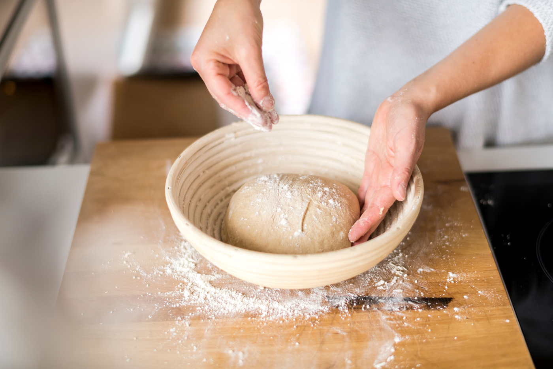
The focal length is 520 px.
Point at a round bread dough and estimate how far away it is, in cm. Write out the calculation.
Location: (291, 215)
Edge pixels: (223, 219), (358, 212)
Size in the image = sqrt((358 - 223)^2 + (219 - 212)^2) = 135 px
Actual size: about 12.7 cm
Depth = focal length * actual size / size in the image = 520 * 12.7 / 135 = 48.9 cm
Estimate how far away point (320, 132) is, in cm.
57.3
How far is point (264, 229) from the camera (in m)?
0.478
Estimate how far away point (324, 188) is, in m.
0.510
